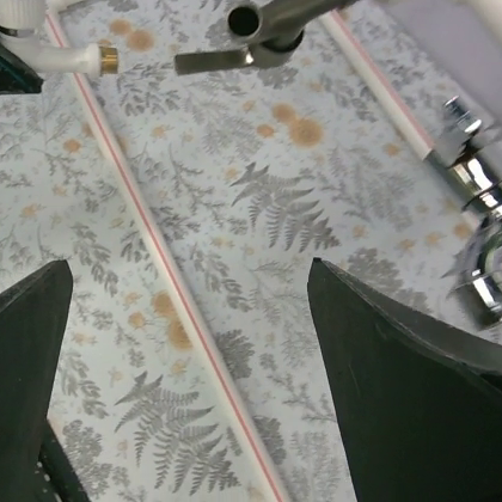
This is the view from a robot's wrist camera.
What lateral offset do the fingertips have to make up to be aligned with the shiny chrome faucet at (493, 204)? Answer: Around 125 mm right.
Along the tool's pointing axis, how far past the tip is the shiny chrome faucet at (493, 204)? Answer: The shiny chrome faucet at (493, 204) is 42 mm ahead.
